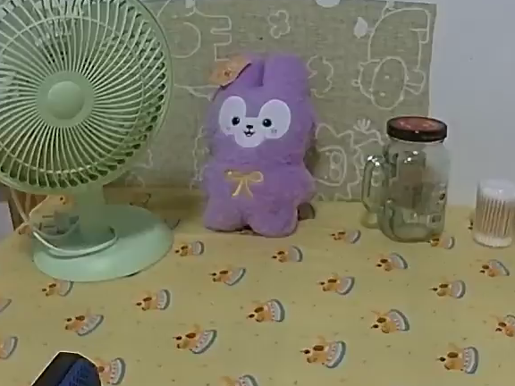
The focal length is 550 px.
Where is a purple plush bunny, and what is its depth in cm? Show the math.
Pixel: (259, 180)
Opposite edges: (259, 58), (259, 233)
Size in the image = 233 - 58 = 175 px
True size ~ 22.1 cm
Depth = focal length * true size / size in the image = 550 * 22.1 / 175 = 69.5 cm
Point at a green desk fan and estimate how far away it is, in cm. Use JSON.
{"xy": [61, 71], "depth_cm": 43.5}
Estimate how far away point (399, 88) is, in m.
0.71
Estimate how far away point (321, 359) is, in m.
0.46
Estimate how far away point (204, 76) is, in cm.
71.6
